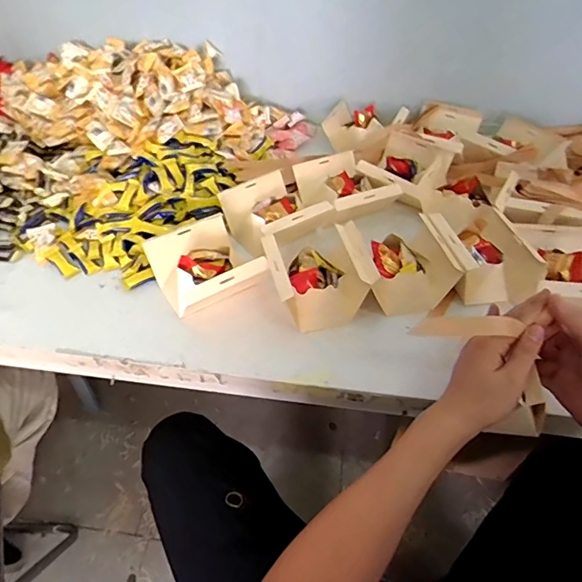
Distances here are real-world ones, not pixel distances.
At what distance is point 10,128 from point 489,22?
926mm

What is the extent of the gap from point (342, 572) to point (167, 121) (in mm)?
758

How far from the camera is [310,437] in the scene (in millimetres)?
1244

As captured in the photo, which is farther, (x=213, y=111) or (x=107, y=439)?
(x=107, y=439)

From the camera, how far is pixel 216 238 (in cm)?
69.8

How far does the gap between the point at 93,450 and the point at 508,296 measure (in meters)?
1.106

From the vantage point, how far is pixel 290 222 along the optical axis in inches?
27.07

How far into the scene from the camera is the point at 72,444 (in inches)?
48.83

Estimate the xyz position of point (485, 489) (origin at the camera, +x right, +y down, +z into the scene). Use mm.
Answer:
(505, 515, 1183)

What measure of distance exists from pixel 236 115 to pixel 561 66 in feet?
1.958

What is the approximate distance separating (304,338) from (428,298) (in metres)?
0.186

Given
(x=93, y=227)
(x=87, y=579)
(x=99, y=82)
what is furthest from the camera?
(x=87, y=579)

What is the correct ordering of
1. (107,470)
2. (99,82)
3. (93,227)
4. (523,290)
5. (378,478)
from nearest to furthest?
(378,478) → (523,290) → (93,227) → (99,82) → (107,470)

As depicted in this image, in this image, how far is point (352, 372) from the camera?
0.583 m

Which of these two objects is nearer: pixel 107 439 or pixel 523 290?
pixel 523 290

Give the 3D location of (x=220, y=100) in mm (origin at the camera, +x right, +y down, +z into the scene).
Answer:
(-141, -379, 907)

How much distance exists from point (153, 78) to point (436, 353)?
28.05 inches

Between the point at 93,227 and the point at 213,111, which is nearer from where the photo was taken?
the point at 93,227

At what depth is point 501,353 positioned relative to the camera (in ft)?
1.543

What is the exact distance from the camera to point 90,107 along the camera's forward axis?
2.941ft

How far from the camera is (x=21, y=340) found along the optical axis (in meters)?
0.606

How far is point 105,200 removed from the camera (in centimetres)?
76.9

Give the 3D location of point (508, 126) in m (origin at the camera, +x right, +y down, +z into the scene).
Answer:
(0.452, -0.342, 0.944)
